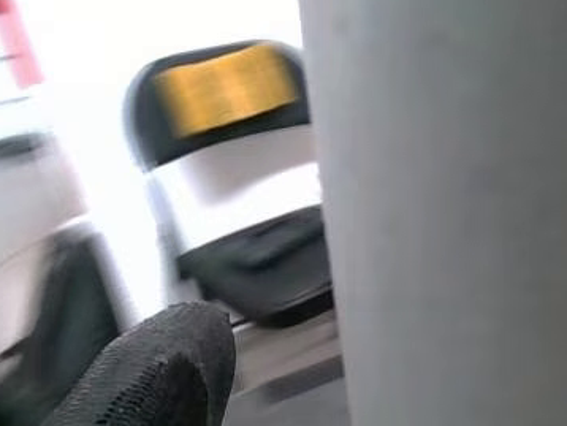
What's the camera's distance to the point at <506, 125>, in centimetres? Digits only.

4.1

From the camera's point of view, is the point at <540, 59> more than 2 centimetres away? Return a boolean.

True

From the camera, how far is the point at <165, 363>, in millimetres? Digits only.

76

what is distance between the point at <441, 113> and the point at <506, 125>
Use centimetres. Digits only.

0.4

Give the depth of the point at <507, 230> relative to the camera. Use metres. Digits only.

0.043

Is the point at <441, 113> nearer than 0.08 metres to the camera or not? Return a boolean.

True

